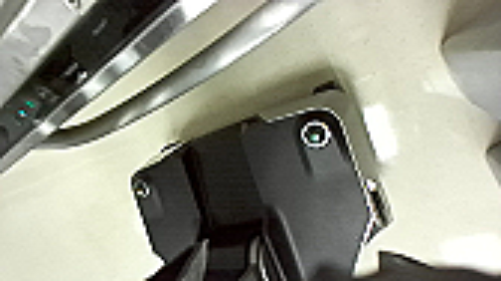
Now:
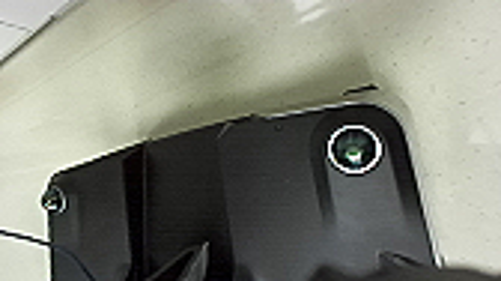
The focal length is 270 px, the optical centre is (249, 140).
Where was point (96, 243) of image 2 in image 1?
[176, 210]
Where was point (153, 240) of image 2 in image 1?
[210, 202]
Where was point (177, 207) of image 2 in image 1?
[221, 180]
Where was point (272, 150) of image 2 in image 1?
[273, 140]
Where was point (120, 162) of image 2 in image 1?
[180, 159]
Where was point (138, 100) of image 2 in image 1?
[167, 107]
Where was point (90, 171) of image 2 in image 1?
[161, 168]
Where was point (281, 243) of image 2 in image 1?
[286, 189]
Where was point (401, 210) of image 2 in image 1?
[343, 162]
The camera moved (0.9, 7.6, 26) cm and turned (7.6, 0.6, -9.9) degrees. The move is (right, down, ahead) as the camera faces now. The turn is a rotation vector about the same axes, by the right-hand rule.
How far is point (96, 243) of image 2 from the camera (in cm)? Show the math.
Match in image 1: (176, 210)
Lens distortion: small
Corrected for the turn = (176, 210) rotated by (-7.6, -0.6, 9.9) degrees = (155, 235)
Parallax in x = 155 - 96 = 59 px
Pixels from centre = 155 - 249 = -94 px
Depth = (focal length · move right - pixels from centre · move ahead) / parallax = (270 · 0.9 - (-94) · 26) / 59 = (243 - (-2444)) / 59 = 2687 / 59 = 45.5 cm
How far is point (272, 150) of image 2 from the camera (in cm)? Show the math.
Match in image 1: (273, 140)
Lens distortion: small
Corrected for the turn = (273, 140) rotated by (-7.6, -0.6, 9.9) degrees = (267, 180)
Parallax in y = 180 - 150 = 30 px
Pixels from centre = 180 - 140 = 40 px
Depth = (focal length · move down - pixels from centre · move ahead) / parallax = (270 · 7.6 - 40 · 26) / 30 = (2052 - 1040) / 30 = 1012 / 30 = 33.7 cm
